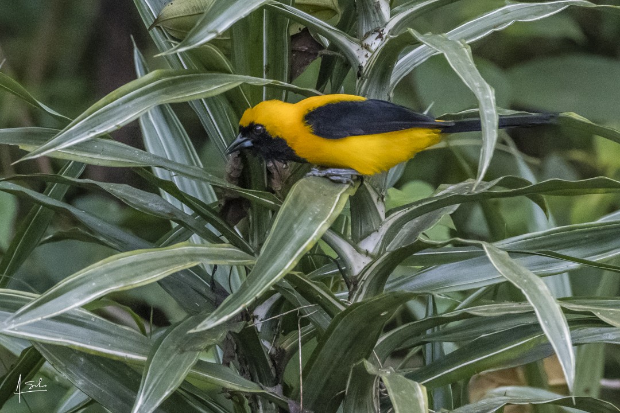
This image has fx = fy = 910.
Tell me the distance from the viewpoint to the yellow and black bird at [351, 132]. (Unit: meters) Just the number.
0.633

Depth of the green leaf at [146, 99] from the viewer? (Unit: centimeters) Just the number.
48.4

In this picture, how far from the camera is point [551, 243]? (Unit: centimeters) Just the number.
54.5

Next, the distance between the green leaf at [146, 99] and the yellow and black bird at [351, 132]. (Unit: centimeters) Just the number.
18.9

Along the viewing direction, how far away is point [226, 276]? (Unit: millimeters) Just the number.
637

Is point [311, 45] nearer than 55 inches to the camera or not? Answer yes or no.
Yes.

